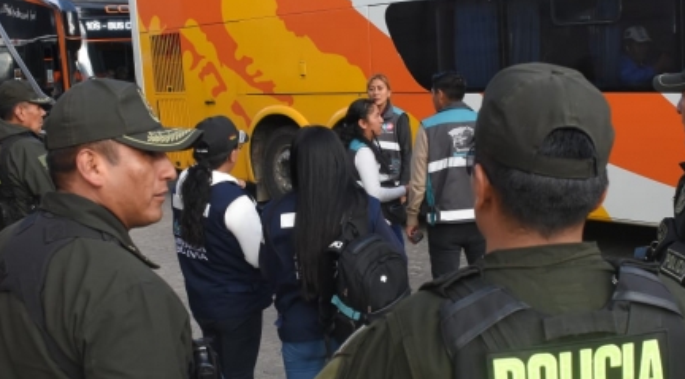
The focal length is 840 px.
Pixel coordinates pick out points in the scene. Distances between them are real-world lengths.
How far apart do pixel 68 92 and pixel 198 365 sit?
69 cm

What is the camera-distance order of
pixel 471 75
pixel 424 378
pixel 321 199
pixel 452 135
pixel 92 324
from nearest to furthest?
1. pixel 424 378
2. pixel 92 324
3. pixel 321 199
4. pixel 452 135
5. pixel 471 75

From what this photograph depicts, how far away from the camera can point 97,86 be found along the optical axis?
197cm

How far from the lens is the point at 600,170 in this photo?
4.71ft

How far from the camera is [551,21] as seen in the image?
713cm

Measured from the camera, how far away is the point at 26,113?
4.88 metres

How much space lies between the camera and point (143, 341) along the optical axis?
1716 millimetres

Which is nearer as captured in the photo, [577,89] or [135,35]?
[577,89]

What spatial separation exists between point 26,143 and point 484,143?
3.69 meters

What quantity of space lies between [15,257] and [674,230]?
1.81 metres

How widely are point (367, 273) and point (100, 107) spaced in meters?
1.10

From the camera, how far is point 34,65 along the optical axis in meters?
14.3

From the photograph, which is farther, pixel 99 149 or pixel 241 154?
pixel 241 154

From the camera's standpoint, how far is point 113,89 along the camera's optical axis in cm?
197

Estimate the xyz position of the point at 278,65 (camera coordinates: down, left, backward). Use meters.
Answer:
(-1.42, 0.74, -9.73)

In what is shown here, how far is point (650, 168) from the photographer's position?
6.60 meters

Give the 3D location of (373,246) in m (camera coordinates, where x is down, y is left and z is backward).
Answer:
(0.19, -0.10, -2.78)

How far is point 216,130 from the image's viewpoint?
3.41 meters

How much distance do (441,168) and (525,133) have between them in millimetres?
3392

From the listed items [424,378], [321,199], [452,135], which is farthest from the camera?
[452,135]

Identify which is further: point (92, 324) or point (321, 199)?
point (321, 199)

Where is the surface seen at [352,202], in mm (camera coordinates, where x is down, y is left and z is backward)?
(45, -37, -3011)

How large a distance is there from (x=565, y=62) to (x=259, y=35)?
13.5ft
